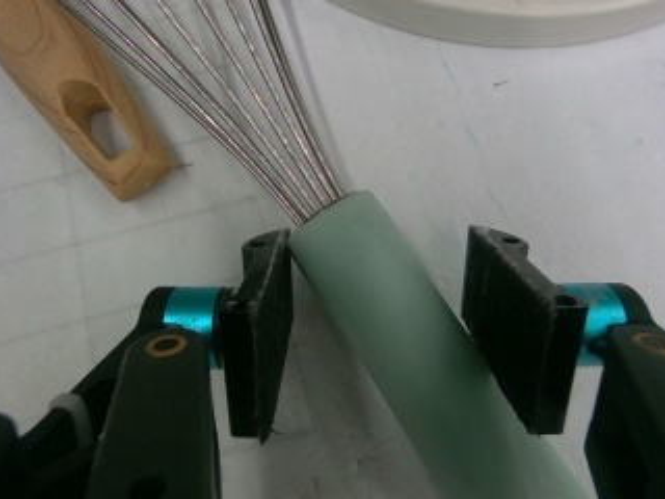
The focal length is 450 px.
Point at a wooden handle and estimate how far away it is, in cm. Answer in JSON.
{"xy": [46, 50], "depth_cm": 10.7}
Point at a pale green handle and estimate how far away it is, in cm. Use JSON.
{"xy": [487, 460], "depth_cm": 7.5}
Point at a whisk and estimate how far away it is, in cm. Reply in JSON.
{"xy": [402, 327], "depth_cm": 9.0}
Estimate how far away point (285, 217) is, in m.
0.115
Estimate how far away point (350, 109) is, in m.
0.122
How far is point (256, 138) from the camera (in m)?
0.120
